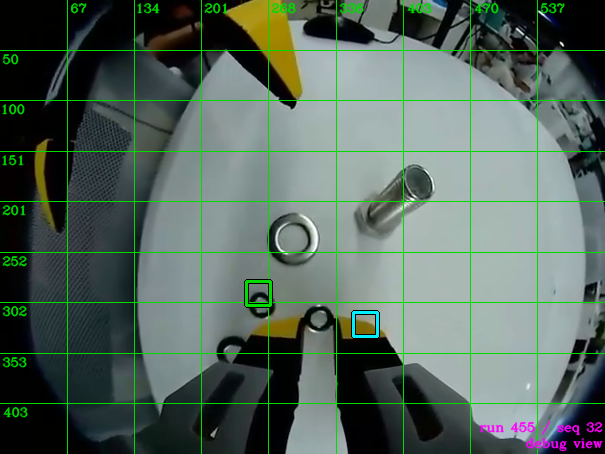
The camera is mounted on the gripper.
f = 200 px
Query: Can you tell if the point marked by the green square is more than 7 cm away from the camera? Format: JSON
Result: {"value": true}
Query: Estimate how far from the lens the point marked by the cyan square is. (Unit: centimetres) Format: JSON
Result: {"value_cm": 9.3}
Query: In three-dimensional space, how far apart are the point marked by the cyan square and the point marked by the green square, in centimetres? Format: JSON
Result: {"value_cm": 7.5}
